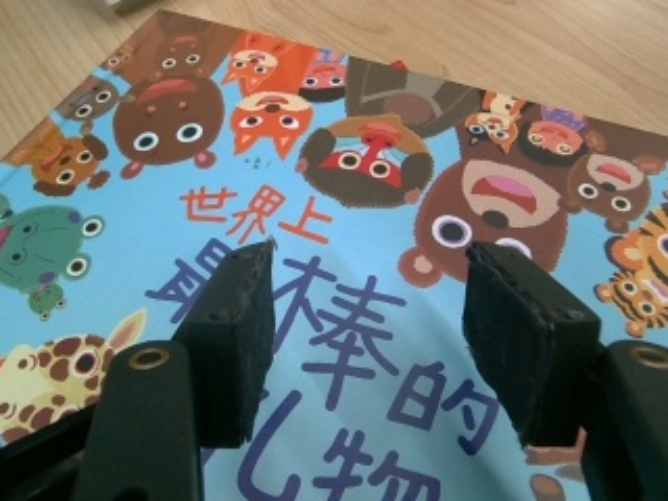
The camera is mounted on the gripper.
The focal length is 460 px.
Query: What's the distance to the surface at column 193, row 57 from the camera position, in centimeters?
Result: 18.6 cm.
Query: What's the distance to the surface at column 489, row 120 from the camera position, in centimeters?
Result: 15.9 cm.
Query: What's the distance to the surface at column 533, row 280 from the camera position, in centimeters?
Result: 7.8 cm.
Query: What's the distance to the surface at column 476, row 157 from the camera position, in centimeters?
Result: 15.1 cm.
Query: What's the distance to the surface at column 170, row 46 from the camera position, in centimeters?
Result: 19.1 cm.
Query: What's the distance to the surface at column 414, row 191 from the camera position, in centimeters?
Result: 14.6 cm.
